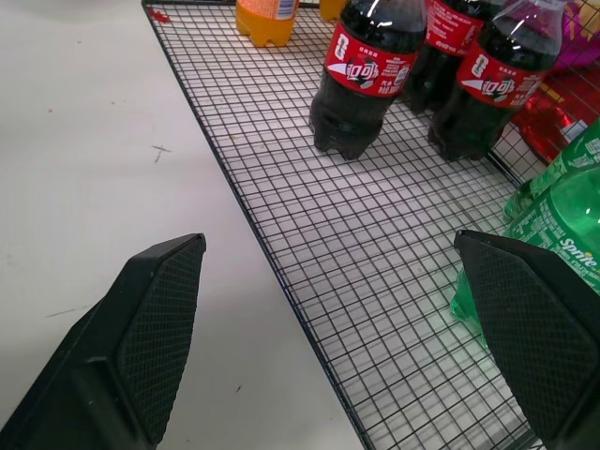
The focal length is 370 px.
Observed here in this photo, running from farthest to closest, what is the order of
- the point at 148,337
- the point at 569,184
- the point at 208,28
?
1. the point at 208,28
2. the point at 569,184
3. the point at 148,337

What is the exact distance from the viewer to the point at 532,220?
0.185 metres

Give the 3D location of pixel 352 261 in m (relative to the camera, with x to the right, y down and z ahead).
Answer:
(0.040, 0.025, 0.257)

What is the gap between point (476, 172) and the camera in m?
0.354

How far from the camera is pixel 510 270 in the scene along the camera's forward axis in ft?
0.258

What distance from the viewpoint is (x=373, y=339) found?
8.80 inches

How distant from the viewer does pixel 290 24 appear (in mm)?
385

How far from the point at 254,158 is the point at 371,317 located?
150 millimetres

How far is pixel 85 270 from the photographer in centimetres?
20.5

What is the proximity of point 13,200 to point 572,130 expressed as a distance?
0.468 metres

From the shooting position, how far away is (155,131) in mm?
283

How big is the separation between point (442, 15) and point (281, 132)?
16.6 cm

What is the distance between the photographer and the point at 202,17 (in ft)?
1.348

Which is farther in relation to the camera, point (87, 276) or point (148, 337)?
point (87, 276)

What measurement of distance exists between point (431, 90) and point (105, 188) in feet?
0.983

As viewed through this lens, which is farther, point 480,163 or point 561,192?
point 480,163

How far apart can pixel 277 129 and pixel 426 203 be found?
143 mm

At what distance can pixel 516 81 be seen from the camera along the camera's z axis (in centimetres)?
27.9

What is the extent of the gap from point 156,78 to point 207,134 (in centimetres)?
8.2

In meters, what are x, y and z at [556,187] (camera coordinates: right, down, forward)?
(0.126, -0.018, 0.177)

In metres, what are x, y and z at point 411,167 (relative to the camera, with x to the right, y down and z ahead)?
(0.105, -0.052, 0.336)

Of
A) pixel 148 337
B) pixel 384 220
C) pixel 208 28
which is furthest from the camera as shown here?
pixel 208 28

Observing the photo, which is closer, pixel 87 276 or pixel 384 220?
pixel 87 276
